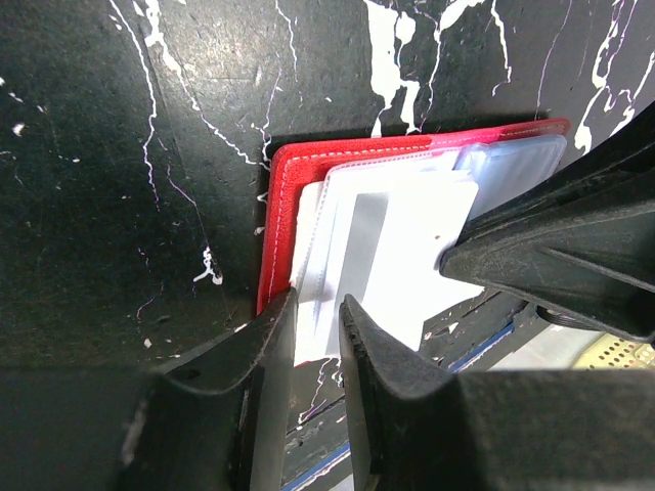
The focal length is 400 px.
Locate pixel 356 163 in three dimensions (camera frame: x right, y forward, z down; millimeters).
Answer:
(11, 127, -27)

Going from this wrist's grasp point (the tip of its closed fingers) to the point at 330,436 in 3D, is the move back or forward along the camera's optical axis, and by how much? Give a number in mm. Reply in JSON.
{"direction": "forward", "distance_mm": 112}

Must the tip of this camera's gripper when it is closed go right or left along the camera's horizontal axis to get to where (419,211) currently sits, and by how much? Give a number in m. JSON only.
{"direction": "right", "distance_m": 0.036}

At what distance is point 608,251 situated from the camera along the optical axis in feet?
0.459

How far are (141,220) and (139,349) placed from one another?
4.7 centimetres

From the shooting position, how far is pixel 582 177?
0.141 metres

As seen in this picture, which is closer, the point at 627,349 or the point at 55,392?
the point at 55,392

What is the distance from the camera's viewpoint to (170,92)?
0.090 metres

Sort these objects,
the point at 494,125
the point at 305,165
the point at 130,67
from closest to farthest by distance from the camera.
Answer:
the point at 130,67
the point at 305,165
the point at 494,125

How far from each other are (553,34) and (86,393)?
0.191 meters

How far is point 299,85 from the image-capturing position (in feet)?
0.351

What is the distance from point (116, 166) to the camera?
0.092 metres

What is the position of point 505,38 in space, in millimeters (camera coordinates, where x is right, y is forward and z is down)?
(66, 142, -75)

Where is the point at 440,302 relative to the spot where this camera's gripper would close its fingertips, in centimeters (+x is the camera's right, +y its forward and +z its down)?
(5.8, 3.8, 0.6)

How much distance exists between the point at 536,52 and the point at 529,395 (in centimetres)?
16.8

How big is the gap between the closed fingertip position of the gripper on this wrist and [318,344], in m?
0.028

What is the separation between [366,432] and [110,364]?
3.68 inches

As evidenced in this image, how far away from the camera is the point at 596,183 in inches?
5.47

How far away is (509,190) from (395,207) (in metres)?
0.073

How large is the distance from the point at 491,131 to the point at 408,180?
0.163ft

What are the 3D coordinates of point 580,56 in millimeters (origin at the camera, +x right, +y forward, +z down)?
(116, 176, -85)

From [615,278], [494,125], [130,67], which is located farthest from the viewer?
[494,125]

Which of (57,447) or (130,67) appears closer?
(57,447)

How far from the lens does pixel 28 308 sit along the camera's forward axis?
0.324 ft

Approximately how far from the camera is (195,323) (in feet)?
0.439

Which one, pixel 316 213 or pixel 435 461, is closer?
pixel 435 461

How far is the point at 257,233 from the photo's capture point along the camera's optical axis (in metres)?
0.127
